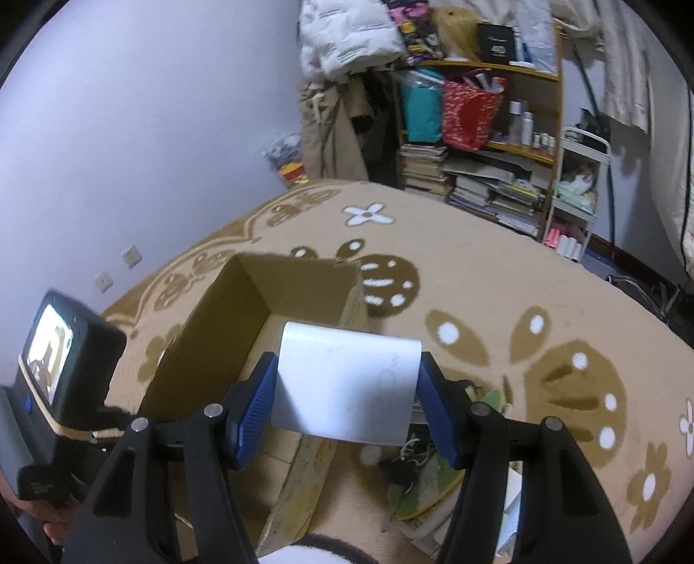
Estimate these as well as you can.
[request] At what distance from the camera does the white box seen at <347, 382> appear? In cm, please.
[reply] 10.2 centimetres
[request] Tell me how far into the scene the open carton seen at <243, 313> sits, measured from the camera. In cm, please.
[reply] 29.2 centimetres
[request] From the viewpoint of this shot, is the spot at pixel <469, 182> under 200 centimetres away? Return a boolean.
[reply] True
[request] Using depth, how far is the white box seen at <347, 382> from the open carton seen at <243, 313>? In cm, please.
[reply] 22.4 centimetres
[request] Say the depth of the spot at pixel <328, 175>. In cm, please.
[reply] 121.8 centimetres
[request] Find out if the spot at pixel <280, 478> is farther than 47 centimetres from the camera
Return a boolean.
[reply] False
